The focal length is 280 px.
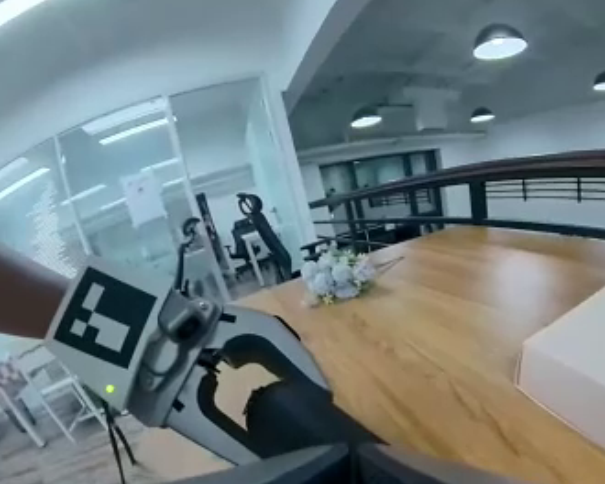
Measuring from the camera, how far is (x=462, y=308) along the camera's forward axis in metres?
0.366

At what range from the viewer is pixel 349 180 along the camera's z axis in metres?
5.640

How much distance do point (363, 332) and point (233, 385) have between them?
205 mm

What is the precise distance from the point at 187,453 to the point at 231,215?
4.570 m

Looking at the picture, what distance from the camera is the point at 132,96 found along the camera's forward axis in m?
2.386

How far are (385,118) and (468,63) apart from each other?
1676mm

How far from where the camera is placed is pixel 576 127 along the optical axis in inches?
130.09

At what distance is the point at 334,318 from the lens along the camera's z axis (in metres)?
0.469

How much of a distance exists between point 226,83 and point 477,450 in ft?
9.979

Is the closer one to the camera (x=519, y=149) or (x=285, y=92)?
(x=285, y=92)

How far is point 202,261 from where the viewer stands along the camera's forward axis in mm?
2771

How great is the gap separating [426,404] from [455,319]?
0.171 m

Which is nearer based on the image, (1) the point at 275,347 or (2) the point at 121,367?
(2) the point at 121,367

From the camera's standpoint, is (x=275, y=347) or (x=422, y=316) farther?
(x=422, y=316)

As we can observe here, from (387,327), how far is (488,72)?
576.8 centimetres

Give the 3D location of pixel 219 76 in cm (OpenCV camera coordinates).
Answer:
(-79.6, -155.0, 251.4)

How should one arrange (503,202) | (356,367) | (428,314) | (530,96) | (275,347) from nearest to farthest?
(275,347) → (356,367) → (428,314) → (530,96) → (503,202)

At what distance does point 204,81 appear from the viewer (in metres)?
2.495

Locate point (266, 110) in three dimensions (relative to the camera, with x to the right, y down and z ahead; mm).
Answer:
(-363, -1267, 2692)

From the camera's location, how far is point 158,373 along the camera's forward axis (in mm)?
169

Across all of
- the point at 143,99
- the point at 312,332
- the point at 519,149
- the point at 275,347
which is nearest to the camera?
the point at 275,347

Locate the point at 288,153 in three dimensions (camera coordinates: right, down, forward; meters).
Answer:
(-0.142, -0.858, 2.727)

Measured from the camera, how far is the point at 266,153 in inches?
121.89
